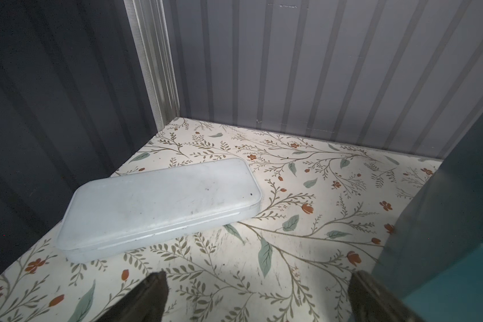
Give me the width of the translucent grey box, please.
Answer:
9 cm.
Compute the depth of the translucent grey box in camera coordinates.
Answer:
21 cm.
